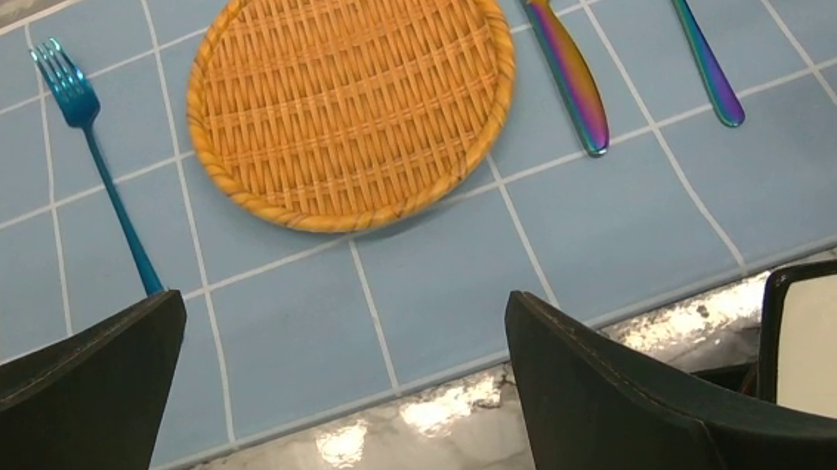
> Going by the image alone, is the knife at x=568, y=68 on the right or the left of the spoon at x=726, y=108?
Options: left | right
left
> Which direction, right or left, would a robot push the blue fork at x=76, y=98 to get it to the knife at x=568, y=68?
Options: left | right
right
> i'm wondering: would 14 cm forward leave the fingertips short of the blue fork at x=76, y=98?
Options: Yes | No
Yes
